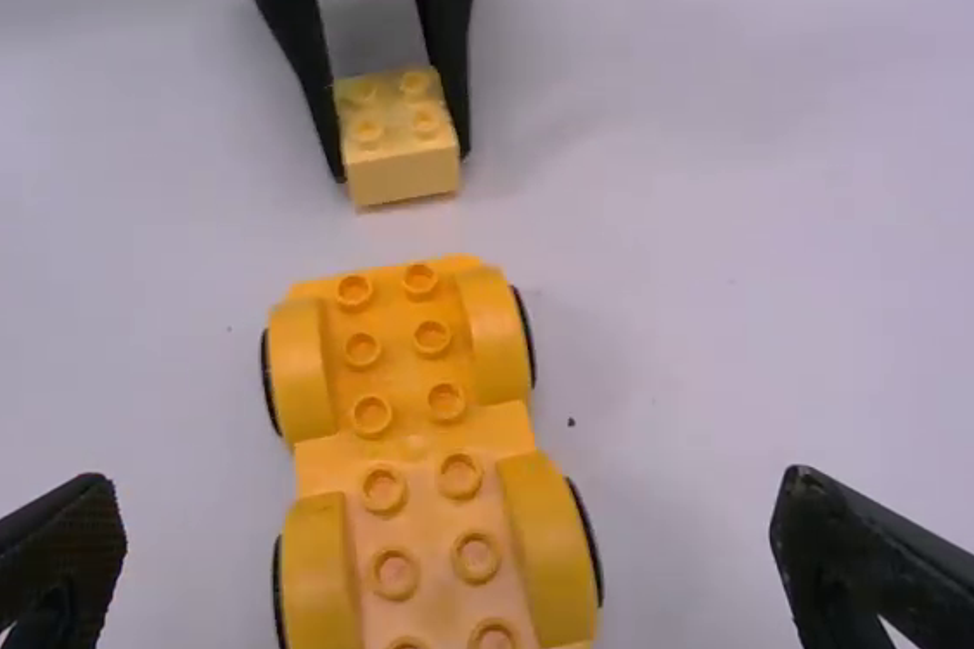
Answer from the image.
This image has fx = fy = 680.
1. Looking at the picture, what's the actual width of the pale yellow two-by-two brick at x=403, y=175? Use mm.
It's about 33 mm across.
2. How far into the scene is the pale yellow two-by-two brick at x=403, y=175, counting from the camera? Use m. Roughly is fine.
0.20 m or so.
